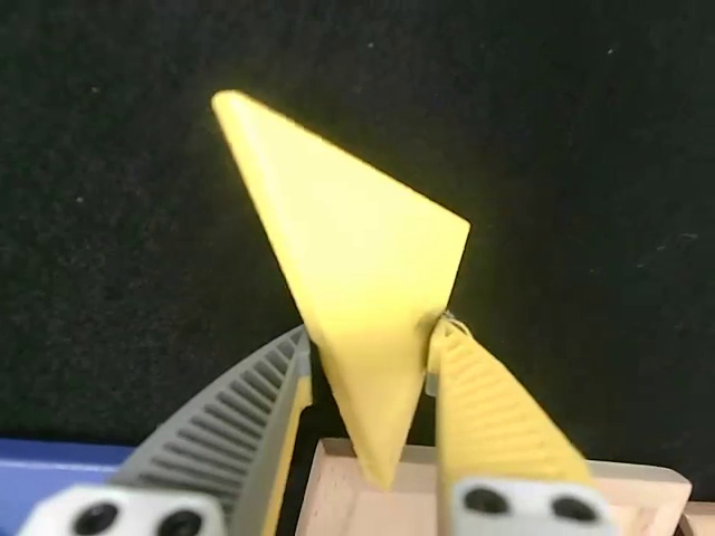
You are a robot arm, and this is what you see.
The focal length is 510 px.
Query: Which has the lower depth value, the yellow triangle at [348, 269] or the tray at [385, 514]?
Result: The yellow triangle sits closer.
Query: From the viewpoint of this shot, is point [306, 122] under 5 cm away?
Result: no
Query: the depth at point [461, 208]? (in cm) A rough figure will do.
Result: Around 12 cm.
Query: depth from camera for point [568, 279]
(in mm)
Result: About 130 mm from the camera.
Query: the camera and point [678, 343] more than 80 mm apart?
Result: yes
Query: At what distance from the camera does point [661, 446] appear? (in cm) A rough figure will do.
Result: 15 cm or so.
